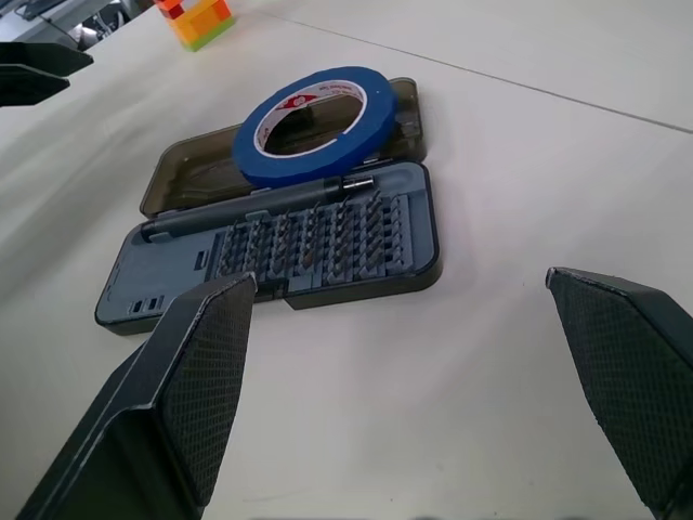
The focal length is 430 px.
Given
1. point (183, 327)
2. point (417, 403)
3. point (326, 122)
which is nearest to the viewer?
point (183, 327)

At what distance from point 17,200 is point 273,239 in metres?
0.319

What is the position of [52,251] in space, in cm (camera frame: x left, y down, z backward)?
(22.7, -0.6, -32.9)

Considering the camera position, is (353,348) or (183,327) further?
(353,348)

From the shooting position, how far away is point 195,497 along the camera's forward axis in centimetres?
6.5

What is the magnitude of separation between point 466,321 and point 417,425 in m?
0.050

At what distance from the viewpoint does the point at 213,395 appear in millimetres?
73

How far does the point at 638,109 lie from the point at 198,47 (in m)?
0.454

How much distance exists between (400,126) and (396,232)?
9.0 centimetres

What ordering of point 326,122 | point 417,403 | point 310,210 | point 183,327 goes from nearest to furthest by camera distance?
point 183,327 < point 417,403 < point 310,210 < point 326,122

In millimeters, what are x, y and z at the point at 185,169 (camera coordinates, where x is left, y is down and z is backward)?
(121, -70, -328)

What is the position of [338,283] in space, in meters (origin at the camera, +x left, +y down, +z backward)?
(0.002, 0.012, -0.210)

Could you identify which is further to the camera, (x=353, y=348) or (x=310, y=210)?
(x=310, y=210)

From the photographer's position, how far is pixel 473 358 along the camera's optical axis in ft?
0.565

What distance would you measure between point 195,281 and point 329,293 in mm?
84

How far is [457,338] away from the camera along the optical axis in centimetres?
18.1

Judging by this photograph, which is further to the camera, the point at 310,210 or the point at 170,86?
the point at 170,86

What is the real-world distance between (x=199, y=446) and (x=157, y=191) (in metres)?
0.287

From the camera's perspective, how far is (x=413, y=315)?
197mm

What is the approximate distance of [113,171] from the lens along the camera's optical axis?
37.7 centimetres

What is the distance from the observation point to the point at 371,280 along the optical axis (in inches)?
8.00

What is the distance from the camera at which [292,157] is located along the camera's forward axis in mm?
262

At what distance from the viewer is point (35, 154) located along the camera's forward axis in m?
0.456
